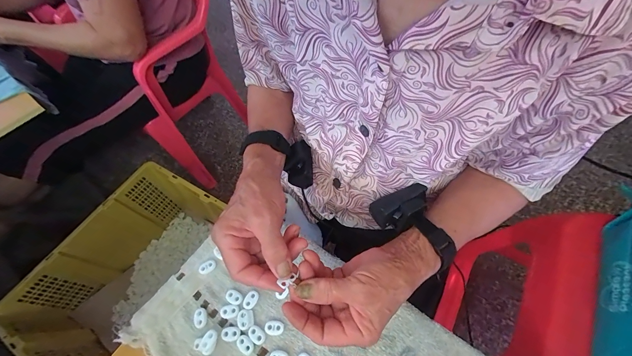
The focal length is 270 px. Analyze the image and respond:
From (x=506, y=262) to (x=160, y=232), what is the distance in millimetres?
1095

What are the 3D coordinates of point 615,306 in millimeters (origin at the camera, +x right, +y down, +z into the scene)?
(355, 153, 323)

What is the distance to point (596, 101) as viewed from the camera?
0.20 metres

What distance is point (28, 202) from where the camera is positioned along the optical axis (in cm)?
79.2

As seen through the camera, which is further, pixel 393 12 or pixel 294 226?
pixel 294 226

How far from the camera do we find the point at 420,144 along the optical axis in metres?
0.29

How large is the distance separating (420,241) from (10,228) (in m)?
1.13

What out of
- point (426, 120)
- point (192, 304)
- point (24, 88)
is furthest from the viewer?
point (24, 88)

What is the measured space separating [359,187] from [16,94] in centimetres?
67.7

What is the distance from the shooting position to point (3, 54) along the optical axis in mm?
582

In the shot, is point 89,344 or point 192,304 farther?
point 89,344

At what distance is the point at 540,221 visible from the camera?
0.48 m

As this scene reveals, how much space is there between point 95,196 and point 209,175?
47.3 centimetres

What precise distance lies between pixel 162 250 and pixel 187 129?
52.2 centimetres

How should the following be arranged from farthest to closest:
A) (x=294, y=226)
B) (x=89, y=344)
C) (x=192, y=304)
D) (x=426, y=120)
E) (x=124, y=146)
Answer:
(x=124, y=146) → (x=89, y=344) → (x=192, y=304) → (x=294, y=226) → (x=426, y=120)

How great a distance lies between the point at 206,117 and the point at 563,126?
1.20m

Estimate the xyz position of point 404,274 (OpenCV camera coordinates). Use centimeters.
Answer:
(8.5, 9.2, 26.1)

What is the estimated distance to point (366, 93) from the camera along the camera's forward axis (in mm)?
266

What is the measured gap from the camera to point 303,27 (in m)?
0.26

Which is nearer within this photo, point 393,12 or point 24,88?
point 393,12

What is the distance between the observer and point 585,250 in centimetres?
39.0

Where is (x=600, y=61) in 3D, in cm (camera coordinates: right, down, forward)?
(18.8, -7.7, 18.0)

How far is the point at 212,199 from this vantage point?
0.71 meters
